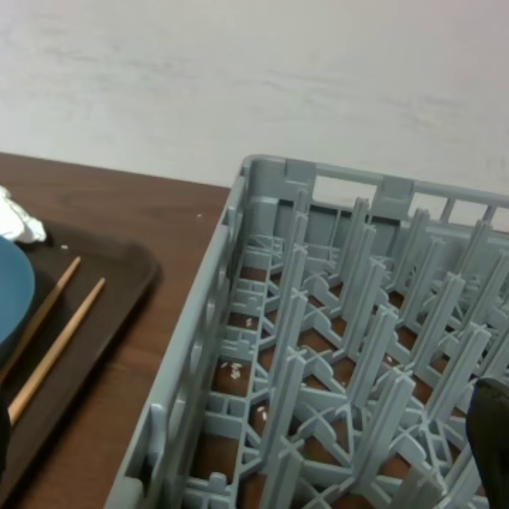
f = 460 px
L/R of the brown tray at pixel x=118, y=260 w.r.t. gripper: Left.
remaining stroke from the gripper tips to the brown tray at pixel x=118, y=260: 12.5 in.
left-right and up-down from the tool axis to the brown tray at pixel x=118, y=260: Left 4.4 in / down 4.6 in.
